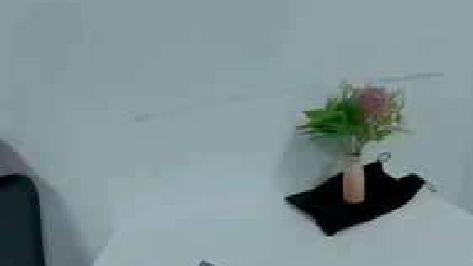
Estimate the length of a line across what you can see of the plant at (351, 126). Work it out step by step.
Physical size ~ 17.6 cm
Opposite edges: (350, 155), (354, 86)
Size in pixels = sqrt((354 - 350)**2 + (155 - 86)**2) = 69 px
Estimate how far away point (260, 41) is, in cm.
63.0
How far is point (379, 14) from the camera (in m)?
0.653
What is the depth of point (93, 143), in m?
0.631
